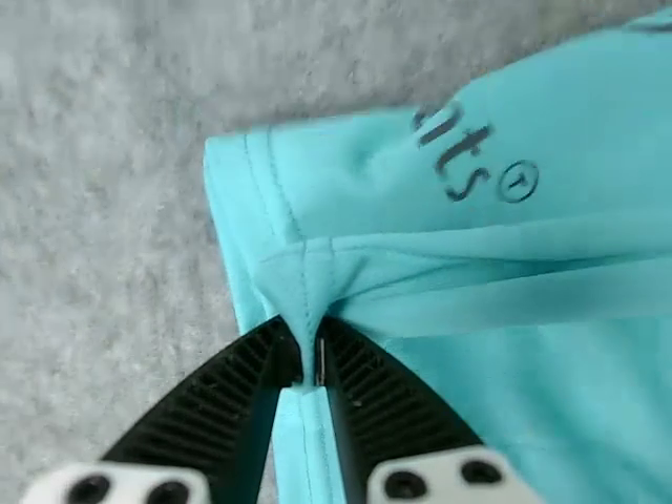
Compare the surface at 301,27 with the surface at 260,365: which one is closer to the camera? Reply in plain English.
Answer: Between the surface at 301,27 and the surface at 260,365, the one more in the foreground is the surface at 260,365.
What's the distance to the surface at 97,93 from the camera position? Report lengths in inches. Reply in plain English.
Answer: The camera sees the surface at 97,93 at a depth of 5.6 in.
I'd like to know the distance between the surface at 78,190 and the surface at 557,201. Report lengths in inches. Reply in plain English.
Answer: Straight-line distance, the surface at 78,190 to the surface at 557,201: 5.6 in.
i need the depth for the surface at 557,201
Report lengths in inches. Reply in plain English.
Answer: The surface at 557,201 has a depth from the camera of 5.1 in.
